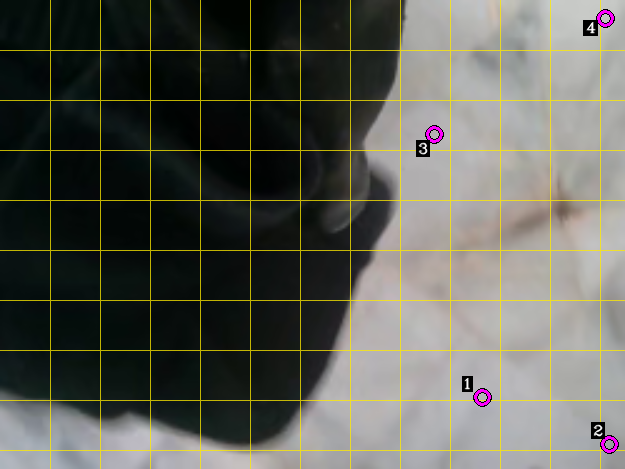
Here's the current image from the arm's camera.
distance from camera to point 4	0.617m
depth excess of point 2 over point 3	0.107m
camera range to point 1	0.771m
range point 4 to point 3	0.268m
